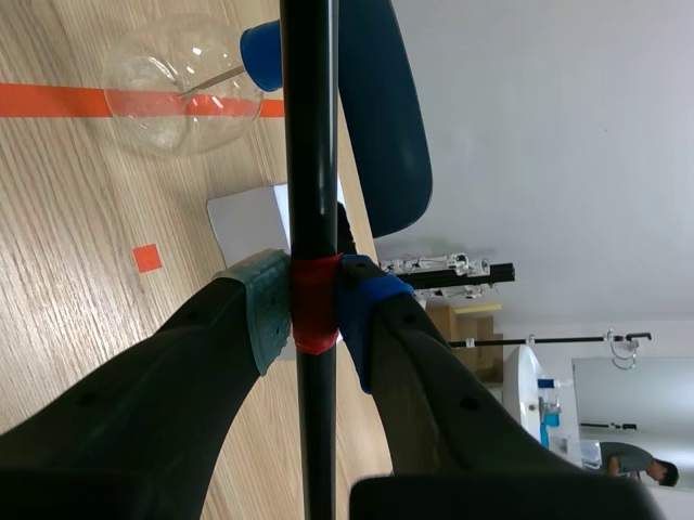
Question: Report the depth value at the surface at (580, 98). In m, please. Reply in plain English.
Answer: Depth: 1.25 meters.

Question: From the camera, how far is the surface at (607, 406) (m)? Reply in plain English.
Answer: About 2.28 meters from the camera.

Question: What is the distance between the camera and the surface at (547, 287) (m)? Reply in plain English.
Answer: The depth is 2.18 meters.

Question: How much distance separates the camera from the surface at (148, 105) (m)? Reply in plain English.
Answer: The camera is 0.29 meters from the surface at (148, 105).

